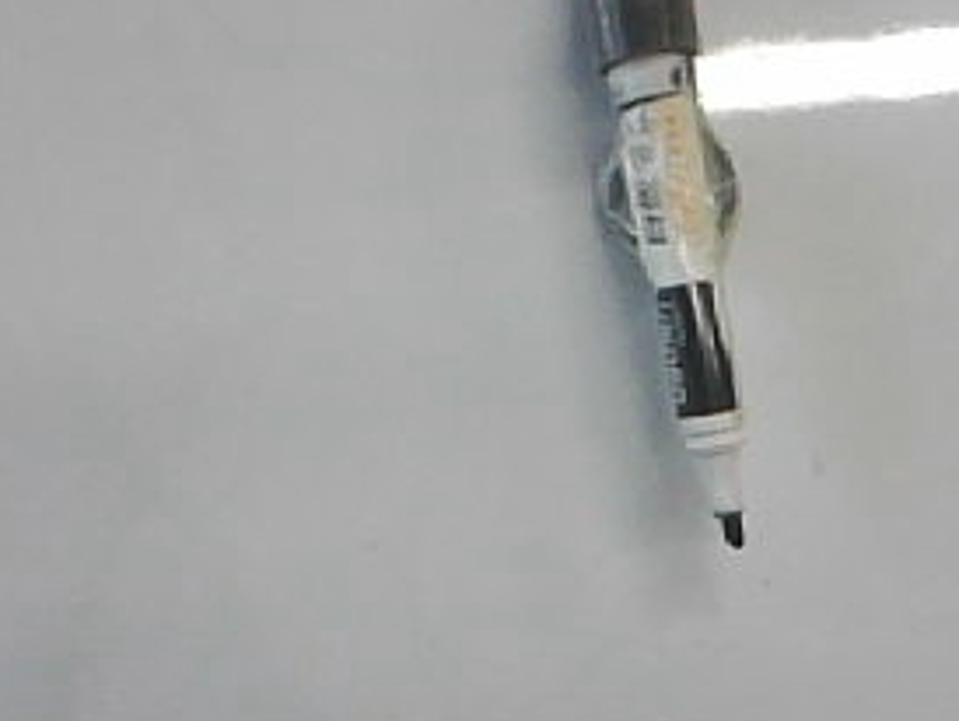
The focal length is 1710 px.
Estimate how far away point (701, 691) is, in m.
0.404
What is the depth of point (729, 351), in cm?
36.7
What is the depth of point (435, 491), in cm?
39.4
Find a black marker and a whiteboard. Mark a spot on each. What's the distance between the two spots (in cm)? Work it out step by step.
Black marker: at (673, 194), depth ≈ 35.8 cm
Whiteboard: at (106, 505), depth ≈ 39.2 cm
Offset across the image ≈ 14.4 cm
Depth offset = 39.2 - 35.8 = 3.4 cm
Distance = √(offset across the image² + depth offset²) = √(14.4² + 3.4²) = 14.8 cm
